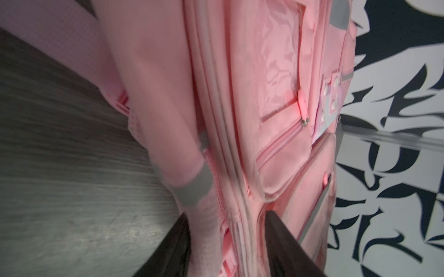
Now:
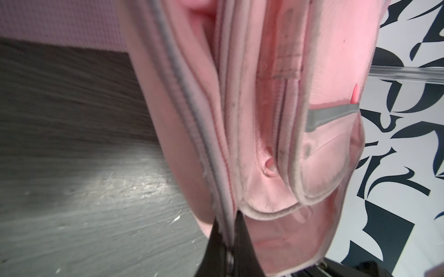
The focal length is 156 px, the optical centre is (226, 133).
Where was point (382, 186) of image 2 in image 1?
[375, 249]
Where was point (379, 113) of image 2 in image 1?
[363, 172]
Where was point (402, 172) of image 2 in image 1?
[392, 235]
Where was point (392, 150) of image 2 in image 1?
[379, 210]
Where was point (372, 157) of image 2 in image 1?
[362, 216]
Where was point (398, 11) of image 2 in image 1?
[361, 95]
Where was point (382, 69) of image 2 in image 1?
[360, 131]
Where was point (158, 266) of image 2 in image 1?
out of view
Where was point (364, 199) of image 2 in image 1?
[360, 263]
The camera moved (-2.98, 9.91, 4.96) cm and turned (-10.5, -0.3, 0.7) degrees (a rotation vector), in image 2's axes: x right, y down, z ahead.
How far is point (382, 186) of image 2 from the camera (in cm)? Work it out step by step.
Match in image 1: (375, 249)
Lens distortion: small, but non-square pixels can throw off triangulation
Depth by eye ≈ 59.3 cm
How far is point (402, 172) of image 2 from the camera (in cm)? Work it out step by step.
Match in image 1: (392, 235)
Lens distortion: small, but non-square pixels can throw off triangulation
Depth by eye ≈ 56.7 cm
